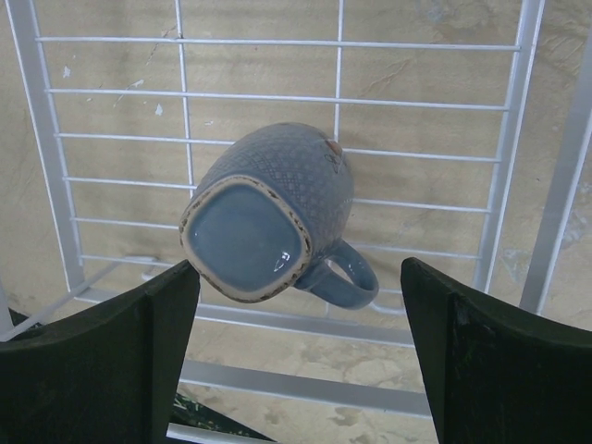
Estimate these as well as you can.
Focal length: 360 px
> How far to the side of the end effector does the grey-blue cup @ (268, 208) lie?
Left 0.009 metres.
